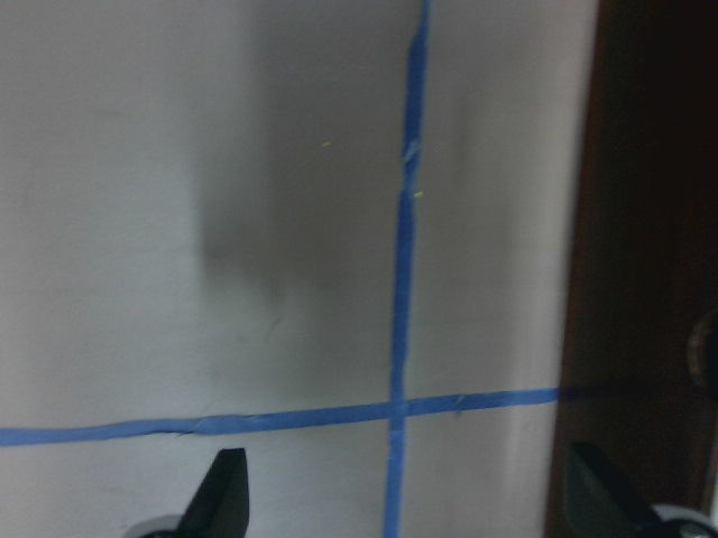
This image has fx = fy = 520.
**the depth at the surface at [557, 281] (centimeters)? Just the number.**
30.5

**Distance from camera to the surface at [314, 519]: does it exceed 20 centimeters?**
Yes

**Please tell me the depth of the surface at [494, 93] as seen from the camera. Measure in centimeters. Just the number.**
27.7

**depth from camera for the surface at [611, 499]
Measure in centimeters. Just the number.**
11.7

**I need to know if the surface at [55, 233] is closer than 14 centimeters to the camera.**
No

